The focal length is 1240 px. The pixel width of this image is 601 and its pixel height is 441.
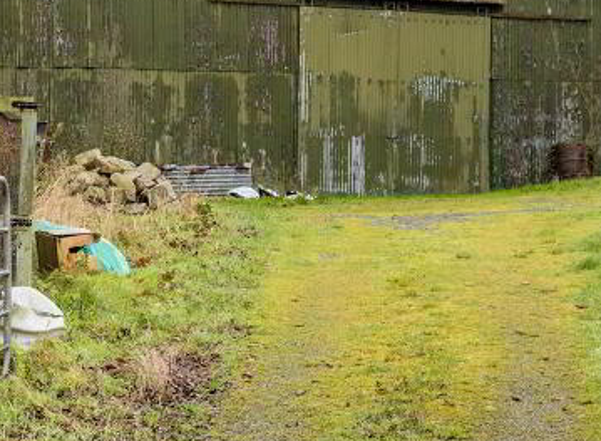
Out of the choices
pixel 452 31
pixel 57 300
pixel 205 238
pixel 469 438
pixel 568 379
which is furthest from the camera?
pixel 452 31

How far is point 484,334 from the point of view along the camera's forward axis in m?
10.4

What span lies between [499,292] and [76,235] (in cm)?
423

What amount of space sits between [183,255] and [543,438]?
744cm

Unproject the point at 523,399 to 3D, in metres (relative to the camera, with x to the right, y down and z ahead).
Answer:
(1.46, 1.17, 8.37)

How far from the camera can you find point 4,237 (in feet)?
30.1

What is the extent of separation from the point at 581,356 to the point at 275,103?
52.0 feet

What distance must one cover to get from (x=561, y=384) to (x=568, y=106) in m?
19.3

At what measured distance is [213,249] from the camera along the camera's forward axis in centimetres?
1516

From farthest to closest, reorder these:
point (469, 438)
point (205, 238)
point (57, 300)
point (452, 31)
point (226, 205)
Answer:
point (452, 31), point (226, 205), point (205, 238), point (57, 300), point (469, 438)

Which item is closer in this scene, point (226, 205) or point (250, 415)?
point (250, 415)

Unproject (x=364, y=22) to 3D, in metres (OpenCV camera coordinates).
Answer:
(1.32, -4.10, 25.48)

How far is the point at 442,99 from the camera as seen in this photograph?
85.5 ft

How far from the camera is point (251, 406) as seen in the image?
8268mm

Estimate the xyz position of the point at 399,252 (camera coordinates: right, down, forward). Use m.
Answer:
(1.20, 0.38, 15.28)

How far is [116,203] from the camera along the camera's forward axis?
62.5 feet

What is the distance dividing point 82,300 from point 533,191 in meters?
16.0

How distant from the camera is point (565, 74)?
27196 mm

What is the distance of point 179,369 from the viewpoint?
29.8ft

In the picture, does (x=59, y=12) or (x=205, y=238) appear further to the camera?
(x=59, y=12)

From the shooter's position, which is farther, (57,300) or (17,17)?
(17,17)

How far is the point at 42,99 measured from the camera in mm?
23397

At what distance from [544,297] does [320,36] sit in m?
13.9
